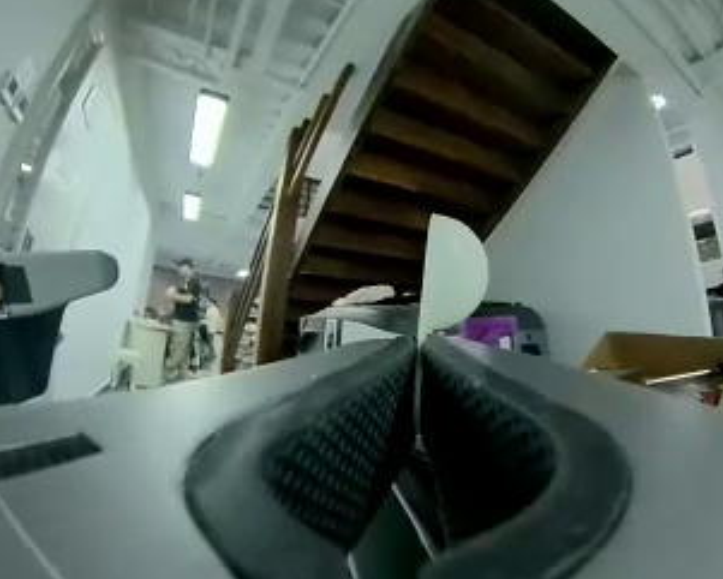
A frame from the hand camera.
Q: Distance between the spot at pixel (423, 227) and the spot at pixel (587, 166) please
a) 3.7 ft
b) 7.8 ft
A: a)
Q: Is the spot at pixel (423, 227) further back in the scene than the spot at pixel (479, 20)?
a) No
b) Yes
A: b)
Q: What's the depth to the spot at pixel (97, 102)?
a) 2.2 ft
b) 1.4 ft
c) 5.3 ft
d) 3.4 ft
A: c)
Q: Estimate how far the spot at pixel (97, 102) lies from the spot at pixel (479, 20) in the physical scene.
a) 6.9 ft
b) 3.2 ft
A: a)
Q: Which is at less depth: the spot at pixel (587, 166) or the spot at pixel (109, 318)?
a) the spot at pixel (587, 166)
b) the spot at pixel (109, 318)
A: a)
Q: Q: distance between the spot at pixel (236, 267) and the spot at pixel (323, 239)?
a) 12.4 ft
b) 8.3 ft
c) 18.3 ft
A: a)
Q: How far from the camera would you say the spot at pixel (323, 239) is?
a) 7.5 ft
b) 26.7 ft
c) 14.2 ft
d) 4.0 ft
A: a)
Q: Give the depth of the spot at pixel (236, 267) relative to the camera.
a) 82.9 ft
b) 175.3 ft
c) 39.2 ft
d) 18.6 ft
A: d)
